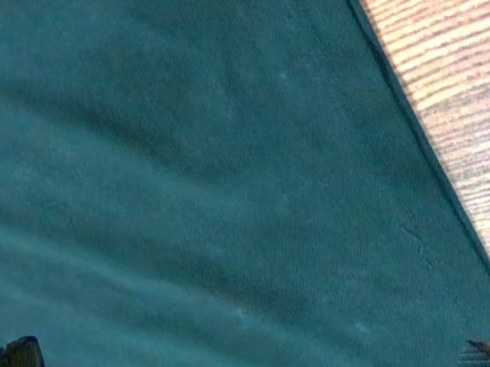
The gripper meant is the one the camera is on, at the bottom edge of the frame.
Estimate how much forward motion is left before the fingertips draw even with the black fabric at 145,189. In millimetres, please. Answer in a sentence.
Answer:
Depth-wise, along the approach, the black fabric at 145,189 lies in front of the fingers by 109 millimeters.
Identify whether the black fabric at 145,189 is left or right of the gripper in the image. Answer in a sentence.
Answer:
To center on the black fabric at 145,189, the arm must translate left.
